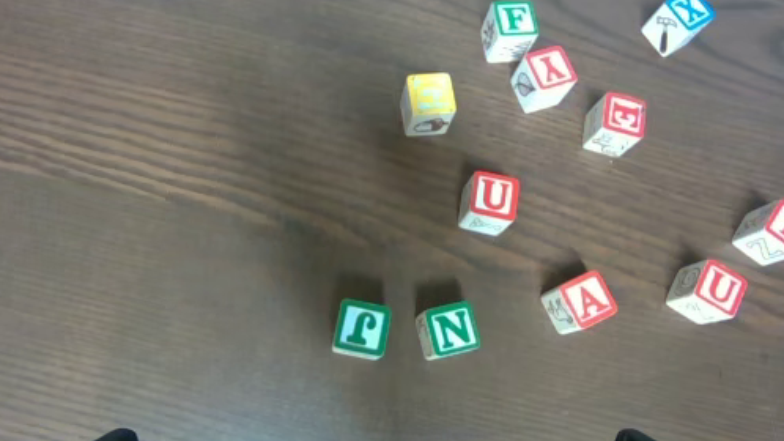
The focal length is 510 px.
width of the yellow-topped cube in scene:
3.6 cm
straight-line distance the block seen at (773, 233) to the yellow-topped cube seen at (427, 103):
25.2 cm
the yellow-topped cube range from camera:
34.6 cm
